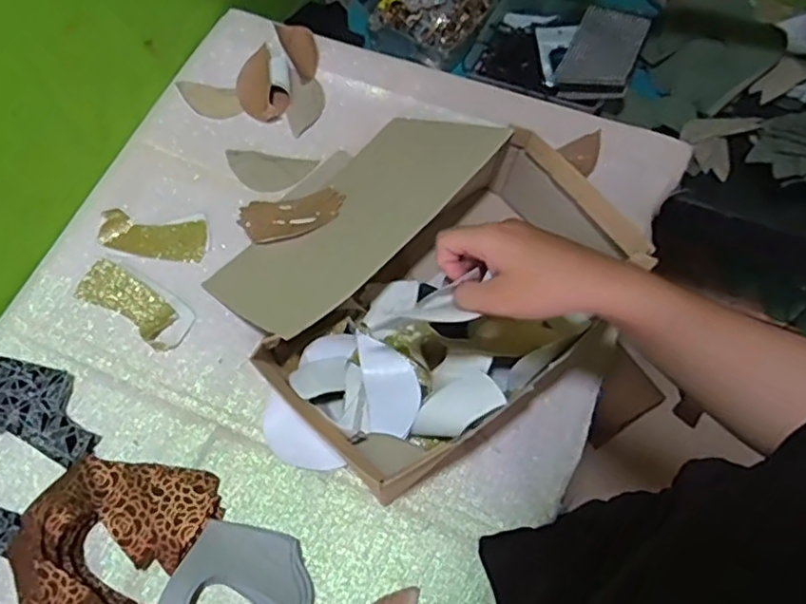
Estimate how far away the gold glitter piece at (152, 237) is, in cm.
70.4
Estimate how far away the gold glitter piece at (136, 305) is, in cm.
67.7
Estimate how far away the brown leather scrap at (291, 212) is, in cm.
70.0
